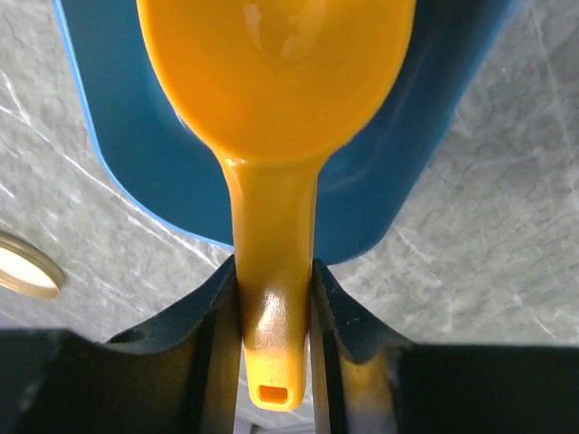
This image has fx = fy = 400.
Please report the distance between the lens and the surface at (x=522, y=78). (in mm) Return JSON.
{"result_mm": 123}
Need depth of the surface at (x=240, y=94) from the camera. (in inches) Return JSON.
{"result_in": 3.9}
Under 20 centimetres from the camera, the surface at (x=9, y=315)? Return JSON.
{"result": false}
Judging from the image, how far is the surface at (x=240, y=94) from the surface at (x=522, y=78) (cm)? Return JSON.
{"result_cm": 9.0}
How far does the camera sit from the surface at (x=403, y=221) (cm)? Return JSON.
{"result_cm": 18.4}
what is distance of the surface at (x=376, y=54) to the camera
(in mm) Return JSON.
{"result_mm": 90}
